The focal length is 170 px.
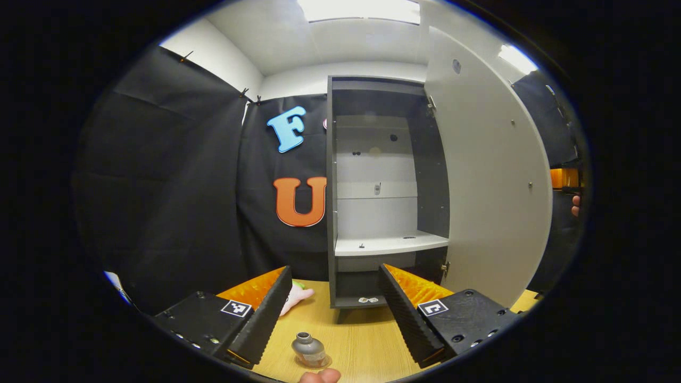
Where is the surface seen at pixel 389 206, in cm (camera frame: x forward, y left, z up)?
(63.9, -19.9, -5.7)

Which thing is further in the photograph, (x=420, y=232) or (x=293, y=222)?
(x=293, y=222)

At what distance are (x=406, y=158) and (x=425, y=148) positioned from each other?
128mm

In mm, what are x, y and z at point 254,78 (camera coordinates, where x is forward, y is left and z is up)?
(1319, 941, 1457)

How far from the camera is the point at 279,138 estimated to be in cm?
91.2

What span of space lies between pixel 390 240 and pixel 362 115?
584mm

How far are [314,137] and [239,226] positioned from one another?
2.309 feet

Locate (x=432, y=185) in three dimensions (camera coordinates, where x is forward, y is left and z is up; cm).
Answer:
(50.2, -31.2, 2.8)

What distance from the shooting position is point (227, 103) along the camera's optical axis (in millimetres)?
738

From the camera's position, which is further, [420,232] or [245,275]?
[245,275]

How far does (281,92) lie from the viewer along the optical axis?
1370 millimetres

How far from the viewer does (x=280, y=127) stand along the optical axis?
92.6 cm

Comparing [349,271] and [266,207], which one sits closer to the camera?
[349,271]

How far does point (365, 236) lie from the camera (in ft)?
1.858

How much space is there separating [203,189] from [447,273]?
104.2cm

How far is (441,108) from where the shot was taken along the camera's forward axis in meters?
0.371

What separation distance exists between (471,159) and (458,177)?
0.072m

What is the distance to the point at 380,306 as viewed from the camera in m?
0.368

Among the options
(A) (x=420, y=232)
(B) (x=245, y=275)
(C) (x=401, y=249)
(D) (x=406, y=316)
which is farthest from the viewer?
(B) (x=245, y=275)

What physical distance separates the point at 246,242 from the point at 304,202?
433mm

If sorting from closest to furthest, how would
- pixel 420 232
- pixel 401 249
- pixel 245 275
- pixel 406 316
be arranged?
pixel 406 316 < pixel 401 249 < pixel 420 232 < pixel 245 275

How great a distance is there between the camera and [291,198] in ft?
2.691

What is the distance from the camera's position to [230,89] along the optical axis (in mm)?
725
